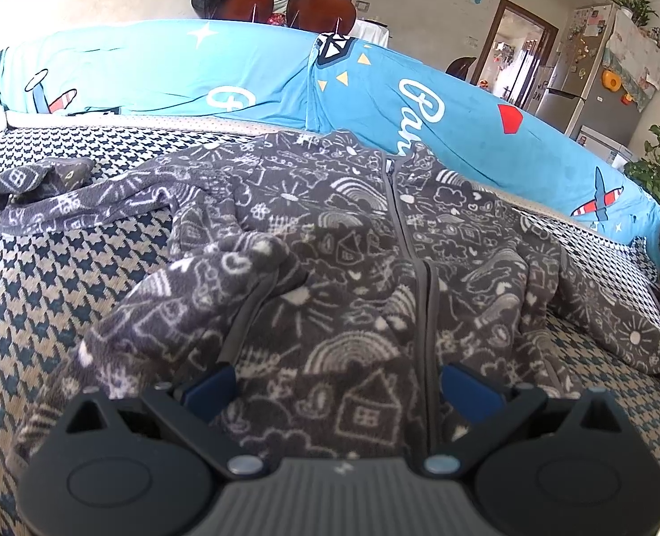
please estimate depth for point (354, 389)
1. 235 millimetres
2. 134 millimetres
=> 2
Can you tell me which is farther away, point (455, 202) or point (290, 180)?
1. point (455, 202)
2. point (290, 180)
=> 1
please estimate depth for point (522, 284)
1. 235 millimetres
2. 371 millimetres
3. 149 millimetres
=> 1
From where the camera stands, is point (398, 353) or point (508, 67) closer?
1. point (398, 353)
2. point (508, 67)
=> 1
